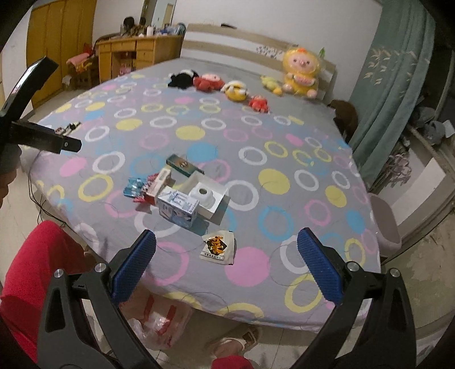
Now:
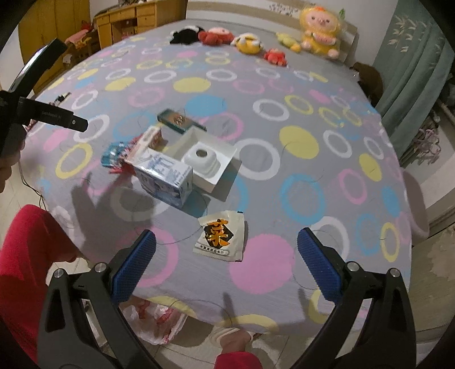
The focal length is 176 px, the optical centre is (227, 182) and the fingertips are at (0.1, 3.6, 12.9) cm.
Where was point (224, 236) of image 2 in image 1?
[220, 247]
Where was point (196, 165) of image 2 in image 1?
[200, 200]
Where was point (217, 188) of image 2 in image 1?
[214, 216]
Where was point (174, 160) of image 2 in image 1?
[187, 196]
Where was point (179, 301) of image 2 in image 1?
[189, 295]
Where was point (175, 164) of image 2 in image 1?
[187, 198]
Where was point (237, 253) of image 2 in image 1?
[230, 259]
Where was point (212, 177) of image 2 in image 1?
[210, 208]
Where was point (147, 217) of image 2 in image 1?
[165, 235]
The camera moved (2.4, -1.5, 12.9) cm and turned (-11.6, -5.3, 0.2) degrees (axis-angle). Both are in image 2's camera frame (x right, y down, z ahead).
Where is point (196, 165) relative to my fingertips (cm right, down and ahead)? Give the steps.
In image 1: (200, 200)
Lens distortion: too large to triangulate
Depth by eye ≈ 28.7 cm
Right of the camera = (x − centre x) × depth ÷ focal length = (196 − 227) × 28.7 ÷ 176 = -5.1 cm
Down from the camera = (y − centre y) × depth ÷ focal length = (165 − 182) × 28.7 ÷ 176 = -2.8 cm
Offset = (right, down, depth) − fingertips = (-5.1, -2.8, 28.7) − (0.1, 3.6, 12.9) = (-5.2, -6.4, 15.8) cm
Between the fingers? no
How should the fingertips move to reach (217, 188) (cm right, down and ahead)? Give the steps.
In image 1: (214, 216)
Lens distortion: too large to triangulate
Depth by eye ≈ 30.3 cm
Right of the camera = (x − centre x) × depth ÷ focal length = (217 − 227) × 30.3 ÷ 176 = -1.7 cm
Down from the camera = (y − centre y) × depth ÷ focal length = (188 − 182) × 30.3 ÷ 176 = 1.0 cm
Offset = (right, down, depth) − fingertips = (-1.7, 1.0, 30.3) − (0.1, 3.6, 12.9) = (-1.8, -2.6, 17.4) cm
Between the fingers? no
